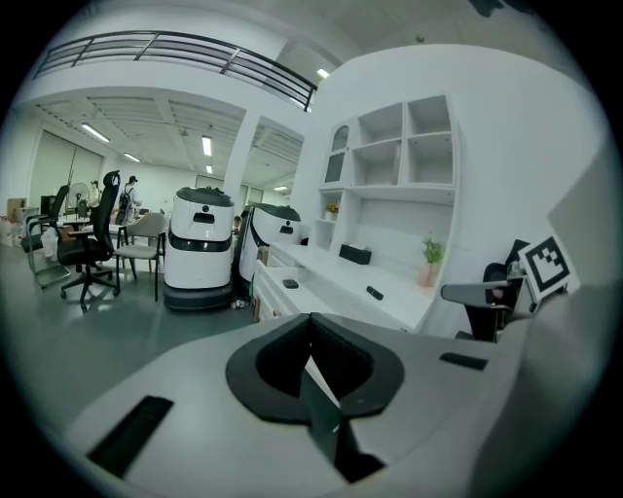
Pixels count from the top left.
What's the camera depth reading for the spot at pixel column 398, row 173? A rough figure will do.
28 in.
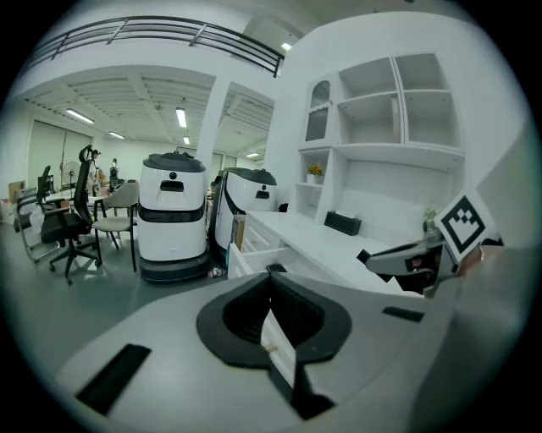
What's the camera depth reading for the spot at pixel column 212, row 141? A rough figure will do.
58 in.
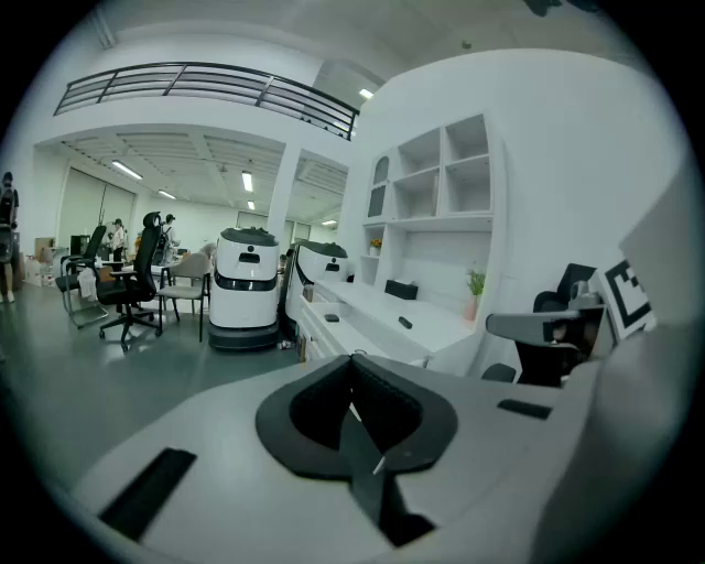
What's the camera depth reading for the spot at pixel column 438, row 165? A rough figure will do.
31 in.
